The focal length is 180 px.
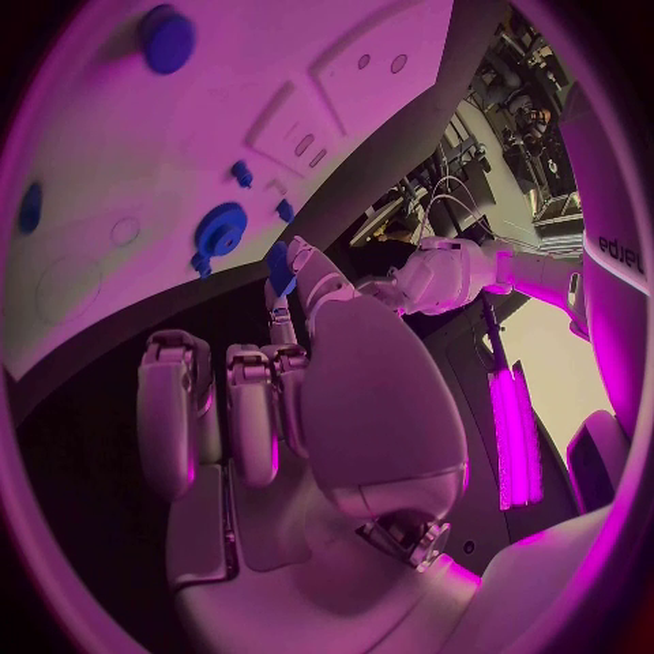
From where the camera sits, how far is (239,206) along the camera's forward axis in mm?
163

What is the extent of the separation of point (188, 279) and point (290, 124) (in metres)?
0.19

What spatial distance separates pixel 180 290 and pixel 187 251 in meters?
0.08

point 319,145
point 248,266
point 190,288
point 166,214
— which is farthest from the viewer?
point 248,266

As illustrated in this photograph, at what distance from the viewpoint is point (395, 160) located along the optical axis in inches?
13.74

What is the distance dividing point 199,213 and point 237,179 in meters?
0.04

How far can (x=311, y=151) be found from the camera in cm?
16.3

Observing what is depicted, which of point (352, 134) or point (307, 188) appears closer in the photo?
point (352, 134)

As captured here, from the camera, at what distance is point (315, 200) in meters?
0.30

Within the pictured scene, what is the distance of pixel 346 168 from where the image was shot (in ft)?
0.85

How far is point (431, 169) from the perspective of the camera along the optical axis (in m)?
0.60

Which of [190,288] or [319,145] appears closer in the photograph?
[319,145]

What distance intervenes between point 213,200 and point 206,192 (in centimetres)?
1.4

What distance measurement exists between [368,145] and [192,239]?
0.27 meters

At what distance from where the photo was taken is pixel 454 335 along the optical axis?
2.15 m

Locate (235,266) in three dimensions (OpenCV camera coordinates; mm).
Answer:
(-145, -81, 280)

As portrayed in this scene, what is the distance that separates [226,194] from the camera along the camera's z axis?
0.468 feet

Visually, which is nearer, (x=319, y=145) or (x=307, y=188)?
(x=319, y=145)

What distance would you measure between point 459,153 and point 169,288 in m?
1.67

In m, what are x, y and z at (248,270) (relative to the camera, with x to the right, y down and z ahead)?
(-0.150, -0.092, 0.352)

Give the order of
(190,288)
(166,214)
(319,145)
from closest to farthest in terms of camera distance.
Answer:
(166,214), (319,145), (190,288)

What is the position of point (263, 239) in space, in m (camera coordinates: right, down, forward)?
(-0.095, -0.114, 0.277)

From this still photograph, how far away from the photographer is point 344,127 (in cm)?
15.6
